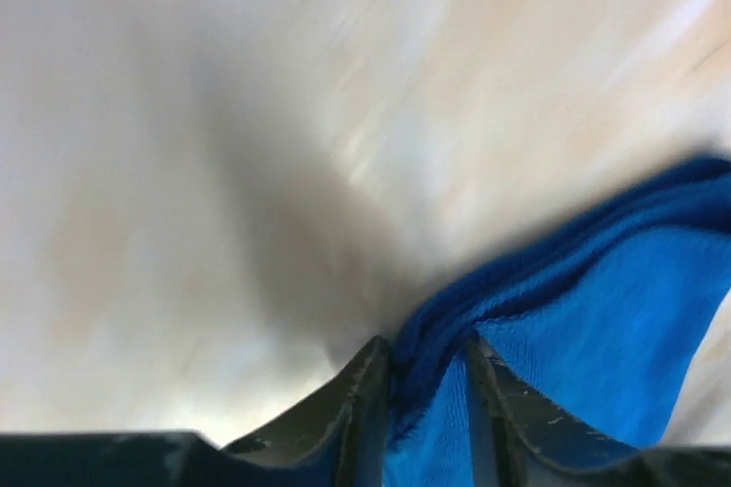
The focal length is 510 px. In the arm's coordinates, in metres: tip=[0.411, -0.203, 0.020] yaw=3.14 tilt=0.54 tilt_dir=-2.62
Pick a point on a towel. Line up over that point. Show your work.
Towel: at (592, 306)
Where the gripper would land: (426, 348)
Gap right in the image ~ 0.064 m
Gap up in the image ~ -0.006 m (as if seen from straight overhead; perspective puts the point's pixel above the landing spot)
Image right, in the arm's axes = (cos(yaw), sin(yaw)) = (cos(3.14), sin(3.14)) = (-1.000, 0.002)
Image up, in the arm's axes = (-sin(yaw), cos(yaw)) = (-0.002, -1.000)
Move = gap right * image right + gap up * image up = 0.064 * (-1.000, 0.002) + (-0.006) * (-0.002, -1.000) = (-0.064, 0.006) m
Goal = tip + move = (0.411, -0.203) + (-0.064, 0.006) = (0.347, -0.197) m
Length of the move = sqrt((-0.064)**2 + 0.006**2) = 0.064 m
Lined up already (within 0.02 m)? 0.064 >= 0.02, so no
